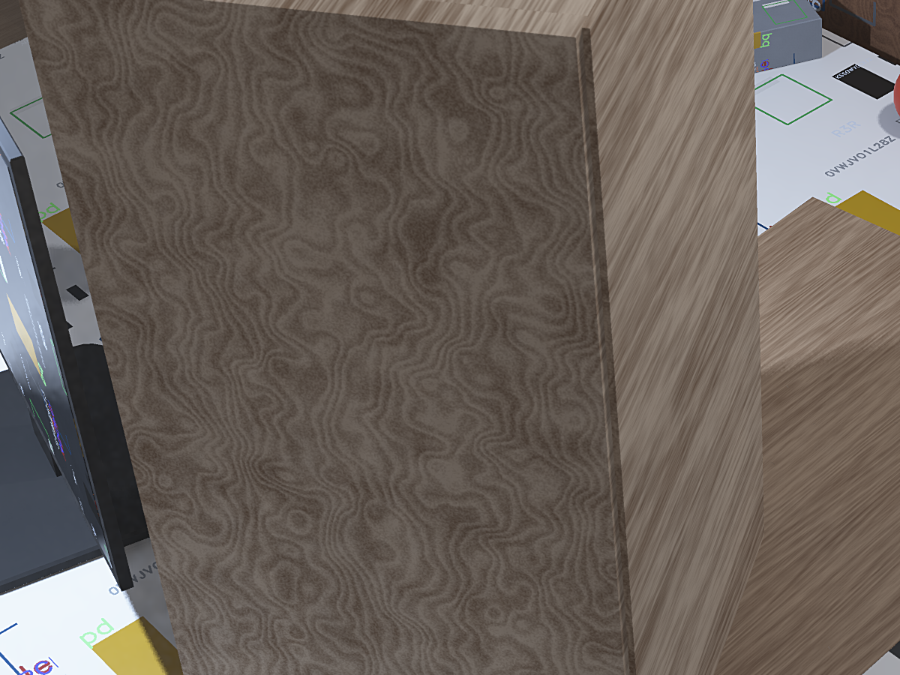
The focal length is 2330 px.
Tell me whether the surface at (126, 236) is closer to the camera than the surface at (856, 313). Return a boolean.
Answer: true
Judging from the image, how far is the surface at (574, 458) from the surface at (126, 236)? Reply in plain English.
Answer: Somewhere around 24 centimetres.
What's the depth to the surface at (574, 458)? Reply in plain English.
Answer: Its depth is about 113 centimetres.
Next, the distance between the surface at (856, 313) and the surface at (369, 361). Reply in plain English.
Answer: approx 64 centimetres
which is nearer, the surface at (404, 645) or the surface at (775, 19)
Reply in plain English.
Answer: The surface at (404, 645) is nearer.
